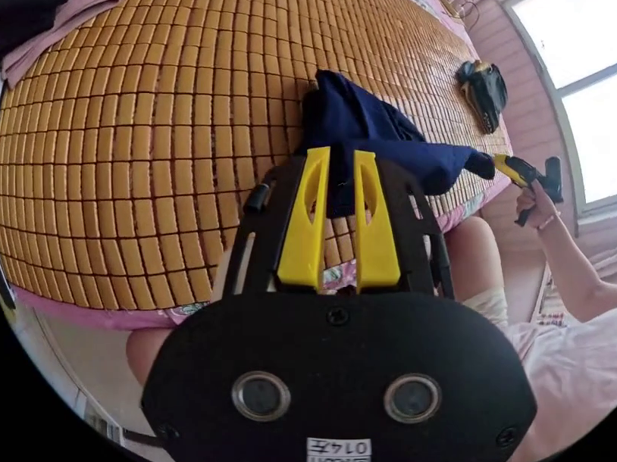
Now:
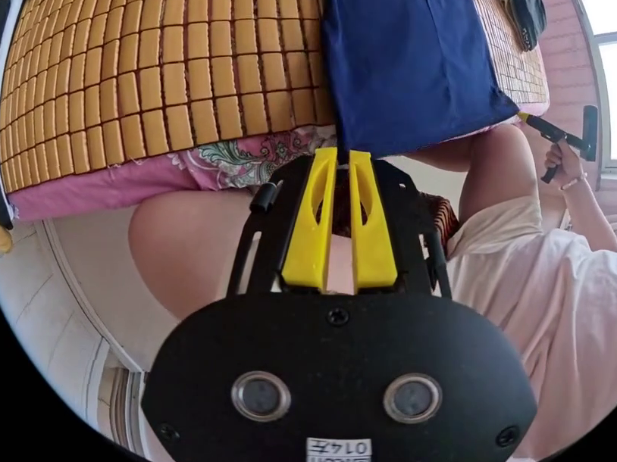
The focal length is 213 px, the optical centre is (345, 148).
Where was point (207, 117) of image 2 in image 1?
[185, 284]
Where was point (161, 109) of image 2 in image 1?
[146, 276]
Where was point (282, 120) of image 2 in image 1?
hidden
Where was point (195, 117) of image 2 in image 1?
[176, 284]
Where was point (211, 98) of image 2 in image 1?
[187, 269]
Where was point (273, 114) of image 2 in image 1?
hidden
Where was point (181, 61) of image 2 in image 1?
[156, 235]
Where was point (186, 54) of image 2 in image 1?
[159, 229]
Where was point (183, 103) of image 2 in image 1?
[164, 272]
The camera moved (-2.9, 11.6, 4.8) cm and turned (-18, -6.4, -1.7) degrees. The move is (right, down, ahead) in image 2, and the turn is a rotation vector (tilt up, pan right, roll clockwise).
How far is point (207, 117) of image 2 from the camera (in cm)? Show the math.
Same point in image 1: (185, 284)
Lens distortion: too large to triangulate
Estimated depth ~ 18.0 cm
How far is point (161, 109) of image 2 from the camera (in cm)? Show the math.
Same point in image 1: (146, 276)
Lens distortion: too large to triangulate
Estimated depth ~ 15.6 cm
